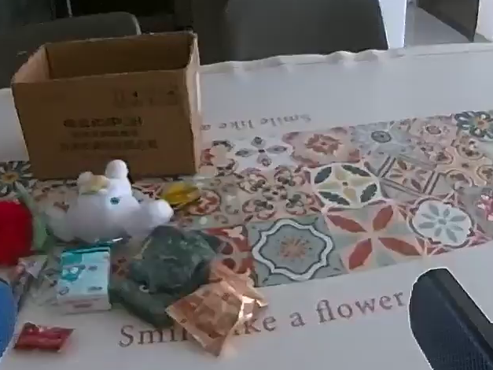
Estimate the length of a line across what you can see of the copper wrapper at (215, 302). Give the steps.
Physical size ~ 5.0 cm
Edges: (199, 287), (239, 326)
Apparent size = sqrt((239 - 199)**2 + (326 - 287)**2) = 56 px
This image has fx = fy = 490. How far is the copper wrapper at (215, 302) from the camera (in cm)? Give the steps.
Distance from the camera = focal length * physical size / apparent size = 490 * 5.0 / 56 = 43.8 cm
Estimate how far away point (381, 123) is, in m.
0.73
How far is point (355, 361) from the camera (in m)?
0.38
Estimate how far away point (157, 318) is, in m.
0.43
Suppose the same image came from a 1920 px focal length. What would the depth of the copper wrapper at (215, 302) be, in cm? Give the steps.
Distance from the camera = focal length * physical size / apparent size = 1920 * 5.0 / 56 = 171.4 cm
